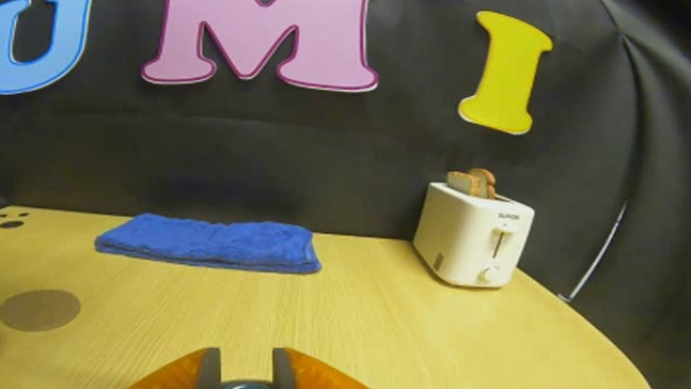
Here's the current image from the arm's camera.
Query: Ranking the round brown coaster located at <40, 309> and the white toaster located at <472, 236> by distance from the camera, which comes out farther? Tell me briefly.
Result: The farther one is the white toaster.
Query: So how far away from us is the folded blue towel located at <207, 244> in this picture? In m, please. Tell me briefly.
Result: It's about 0.506 m away.
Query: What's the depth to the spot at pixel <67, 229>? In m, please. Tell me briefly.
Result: Looks like 0.481 m.
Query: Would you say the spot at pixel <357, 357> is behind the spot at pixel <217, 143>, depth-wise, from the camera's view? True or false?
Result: False.
